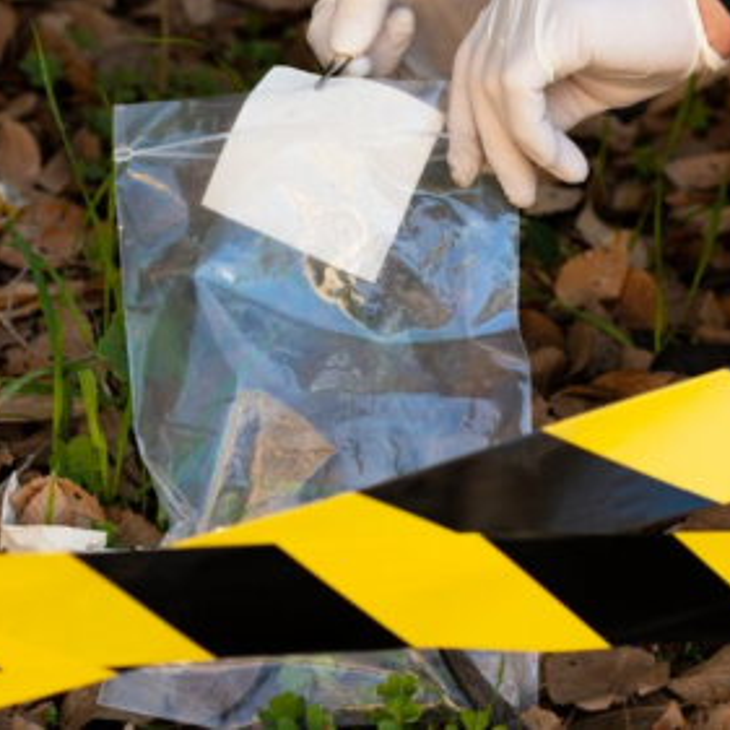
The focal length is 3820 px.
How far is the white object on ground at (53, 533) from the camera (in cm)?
159.0
